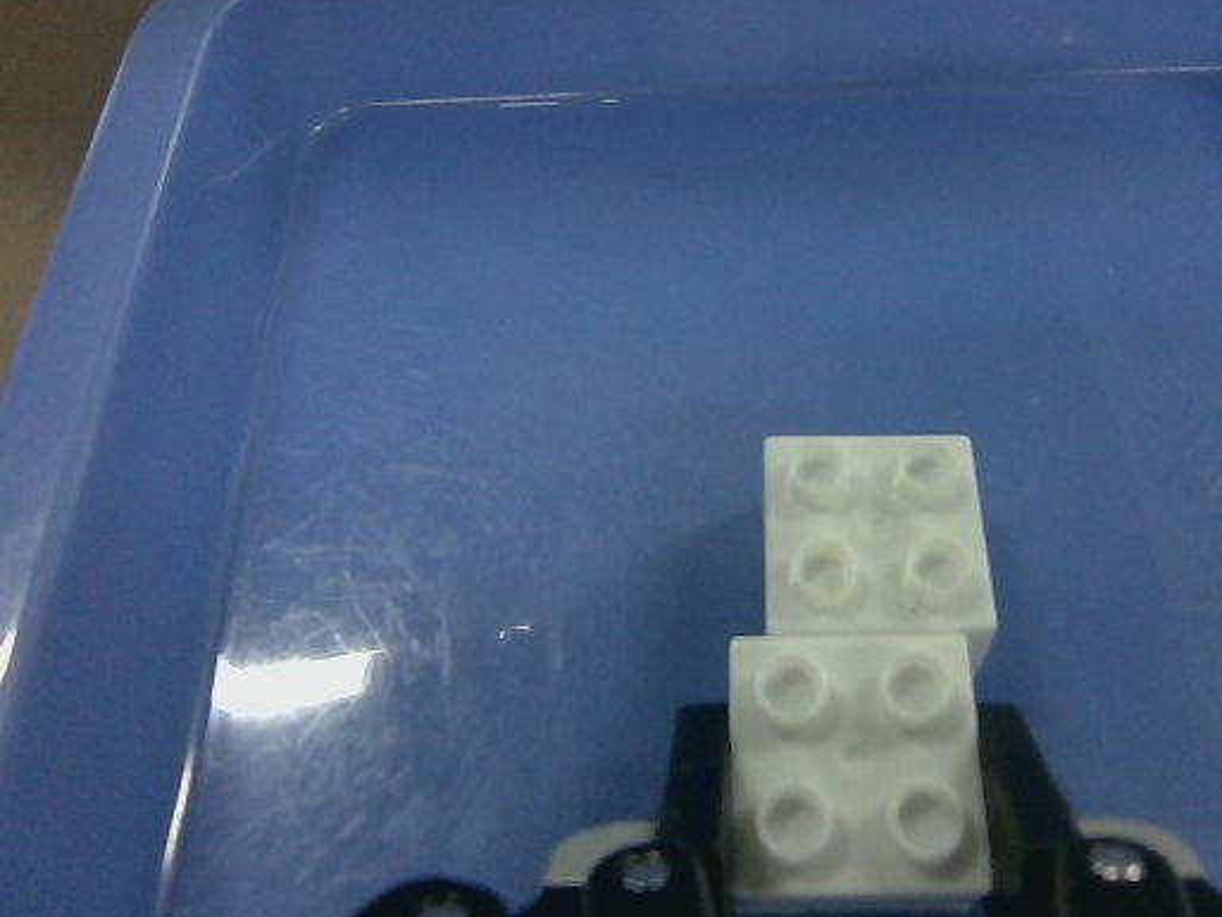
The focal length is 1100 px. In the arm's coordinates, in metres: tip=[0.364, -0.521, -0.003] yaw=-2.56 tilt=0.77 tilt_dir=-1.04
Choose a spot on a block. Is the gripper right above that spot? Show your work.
Block: at (853, 727)
Going straight down, the gripper lands at: (851, 782)
Error right in the image ~ -0.002 m
Error up in the image ~ -0.002 m
Image right, in the arm's axes = (cos(yaw), sin(yaw)) = (cos(-2.56), sin(-2.56)) = (-0.836, -0.549)
Image up, in the arm's axes = (-sin(yaw), cos(yaw)) = (0.549, -0.836)
Move = error right * image right + error up * image up = -0.002 * (-0.836, -0.549) + (-0.002) * (0.549, -0.836) = (0.001, 0.003) m
Target = tip + move = (0.364, -0.521) + (0.001, 0.003) = (0.365, -0.518) m
Distance to move = sqrt(0.001**2 + 0.003**2) = 0.003 m
Lined up (within 0.02 m)? 0.003 < 0.02, so yes
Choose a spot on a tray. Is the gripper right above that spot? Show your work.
Tray: at (472, 232)
Going straight down, the gripper lands at: (851, 782)
Error right in the image ~ -0.070 m
Error up in the image ~ 0.107 m
Image right, in the arm's axes = (cos(yaw), sin(yaw)) = (cos(-2.56), sin(-2.56)) = (-0.836, -0.549)
Image up, in the arm's axes = (-sin(yaw), cos(yaw)) = (0.549, -0.836)
Move = error right * image right + error up * image up = -0.070 * (-0.836, -0.549) + 0.107 * (0.549, -0.836) = (0.117, -0.051) m
Target = tip + move = (0.364, -0.521) + (0.117, -0.051) = (0.481, -0.572) m
Distance to move = sqrt(0.117**2 + (-0.051)**2) = 0.128 m
Lined up (within 0.02 m)? 0.128 >= 0.02, so no
